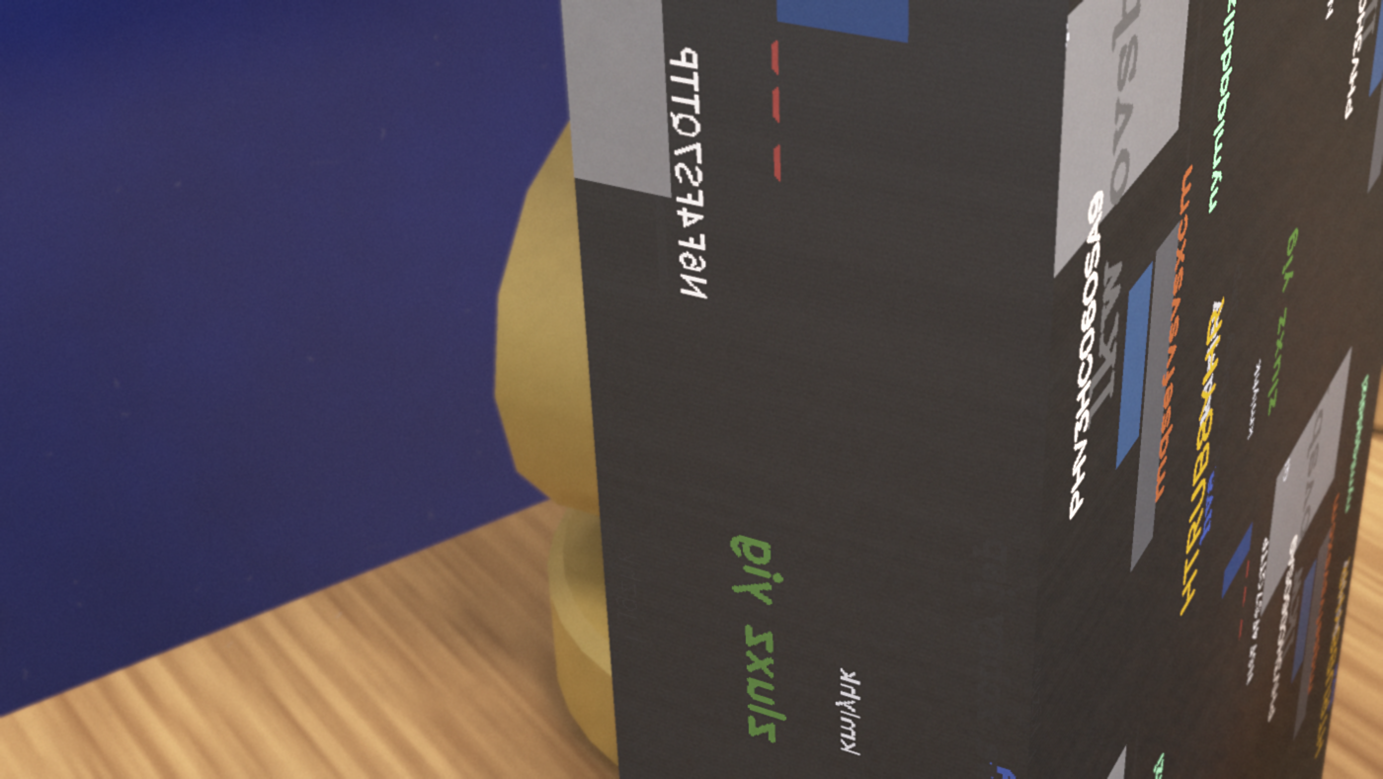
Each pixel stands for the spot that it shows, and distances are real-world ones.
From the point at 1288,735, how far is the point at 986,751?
178 mm.
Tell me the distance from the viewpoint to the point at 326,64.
775 mm.
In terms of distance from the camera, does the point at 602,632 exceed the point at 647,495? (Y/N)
Y.
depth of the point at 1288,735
401 mm.
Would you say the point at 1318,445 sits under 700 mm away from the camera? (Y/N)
Y.
